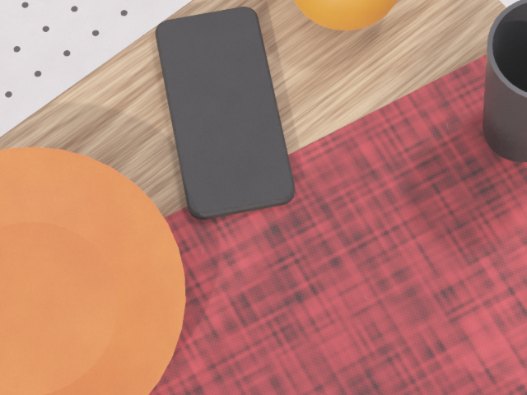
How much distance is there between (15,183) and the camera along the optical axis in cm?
94.1

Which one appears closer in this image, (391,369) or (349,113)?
(391,369)

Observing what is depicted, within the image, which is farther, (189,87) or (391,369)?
(189,87)

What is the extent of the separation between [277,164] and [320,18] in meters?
0.099

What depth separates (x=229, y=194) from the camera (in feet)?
3.092

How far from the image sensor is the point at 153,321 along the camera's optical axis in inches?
35.61

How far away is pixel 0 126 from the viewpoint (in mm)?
1844

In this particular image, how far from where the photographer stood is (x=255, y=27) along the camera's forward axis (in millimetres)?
987

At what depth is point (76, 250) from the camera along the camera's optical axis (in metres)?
0.934

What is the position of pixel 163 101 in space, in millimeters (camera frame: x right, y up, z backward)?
(-66, 63, -978)

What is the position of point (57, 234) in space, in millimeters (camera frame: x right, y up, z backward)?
(-130, -24, -939)

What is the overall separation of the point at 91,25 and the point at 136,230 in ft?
3.309

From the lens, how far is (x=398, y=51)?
98.9cm

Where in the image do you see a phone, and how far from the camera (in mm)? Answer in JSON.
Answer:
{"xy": [224, 113], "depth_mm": 964}

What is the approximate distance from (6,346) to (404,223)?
260 mm

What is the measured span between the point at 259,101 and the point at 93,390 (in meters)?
0.217

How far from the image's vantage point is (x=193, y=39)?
0.985 meters
